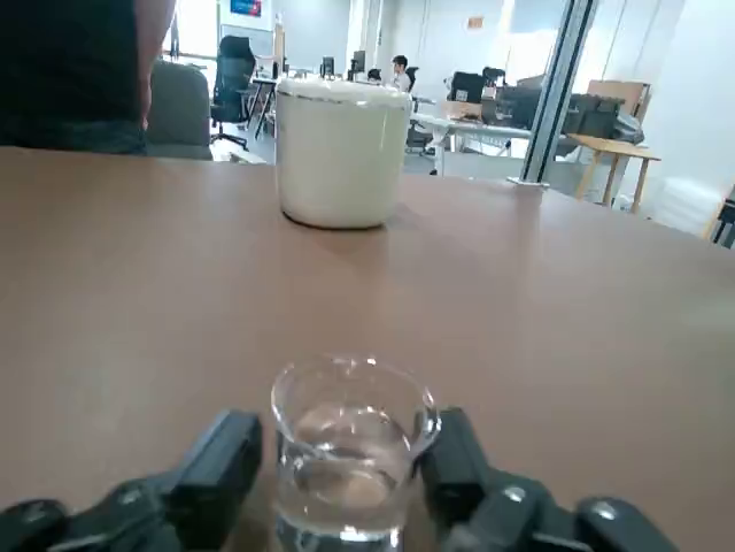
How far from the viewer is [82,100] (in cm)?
76.5

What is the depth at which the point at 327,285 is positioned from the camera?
337 mm

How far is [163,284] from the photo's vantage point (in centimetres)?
30.7

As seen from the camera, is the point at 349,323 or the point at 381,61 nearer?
the point at 349,323

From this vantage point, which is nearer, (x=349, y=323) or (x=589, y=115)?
(x=349, y=323)

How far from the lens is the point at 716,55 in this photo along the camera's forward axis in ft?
10.08

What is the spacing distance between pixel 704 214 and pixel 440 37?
13.771 feet

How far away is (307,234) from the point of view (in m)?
0.44

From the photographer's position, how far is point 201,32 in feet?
17.68

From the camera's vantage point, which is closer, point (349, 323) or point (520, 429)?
point (520, 429)

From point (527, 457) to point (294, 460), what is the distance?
0.400 feet

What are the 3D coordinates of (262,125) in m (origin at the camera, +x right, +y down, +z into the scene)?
(-1.560, -2.223, 6.364)

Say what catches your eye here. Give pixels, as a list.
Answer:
- measuring cup (349,454)

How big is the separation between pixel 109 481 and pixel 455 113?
2.75 m

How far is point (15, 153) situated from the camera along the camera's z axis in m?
0.58

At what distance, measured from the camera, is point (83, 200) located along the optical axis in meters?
0.45

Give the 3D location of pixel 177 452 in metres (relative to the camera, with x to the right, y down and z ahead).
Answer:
(-0.078, 0.069, 0.178)

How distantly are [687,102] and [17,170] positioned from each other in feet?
13.25
